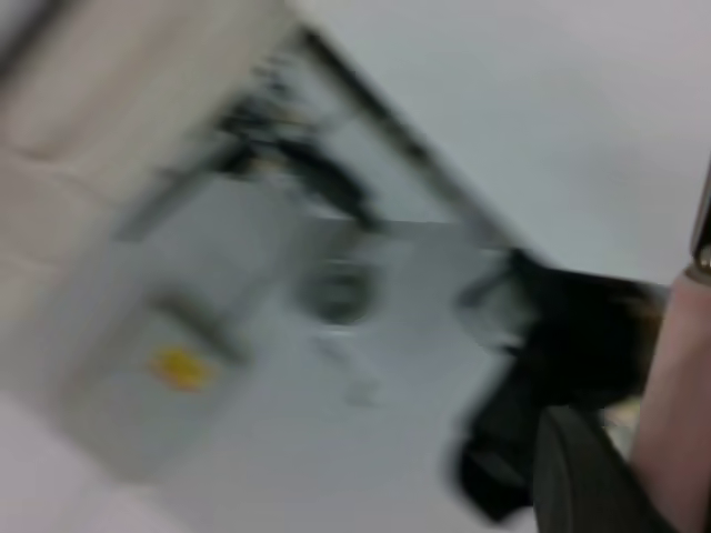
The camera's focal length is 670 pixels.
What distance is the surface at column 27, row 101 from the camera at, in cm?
approximately 70.8 cm
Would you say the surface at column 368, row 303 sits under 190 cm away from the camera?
nope
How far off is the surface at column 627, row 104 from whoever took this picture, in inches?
approximately 19.2 in
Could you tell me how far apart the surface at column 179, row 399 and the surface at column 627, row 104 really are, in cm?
approximately 334.1 cm
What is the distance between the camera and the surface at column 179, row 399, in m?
approximately 3.548 m
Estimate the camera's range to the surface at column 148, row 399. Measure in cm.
approximately 352.2 cm
